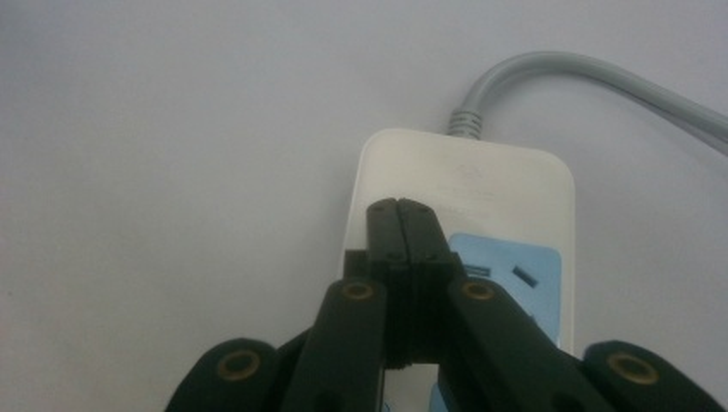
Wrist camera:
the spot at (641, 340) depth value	13 centimeters
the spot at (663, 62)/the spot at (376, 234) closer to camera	the spot at (376, 234)
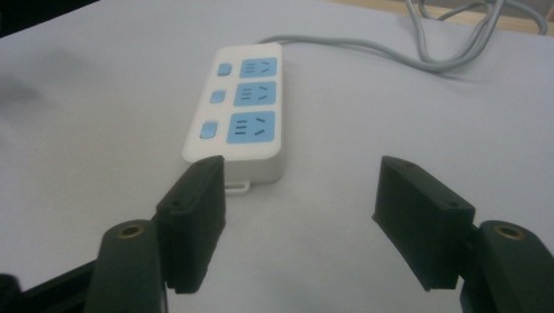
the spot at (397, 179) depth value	9 centimeters
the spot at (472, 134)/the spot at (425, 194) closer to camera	the spot at (425, 194)
